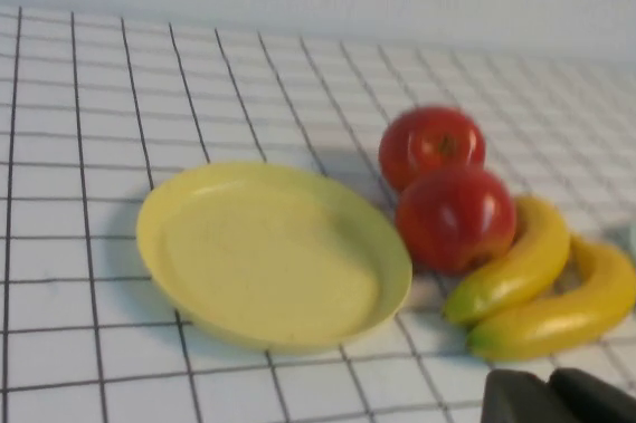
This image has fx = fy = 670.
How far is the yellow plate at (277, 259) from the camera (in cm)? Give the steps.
Physical size ~ 18.3 cm
Edge pixels: (137, 239), (411, 276)
Apparent size = sqrt((411 - 137)**2 + (276 - 239)**2) = 276 px
Depth = focal length * physical size / apparent size = 670 * 18.3 / 276 = 44.4 cm
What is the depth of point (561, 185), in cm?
60.1
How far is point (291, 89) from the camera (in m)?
0.64
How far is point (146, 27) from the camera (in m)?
0.68
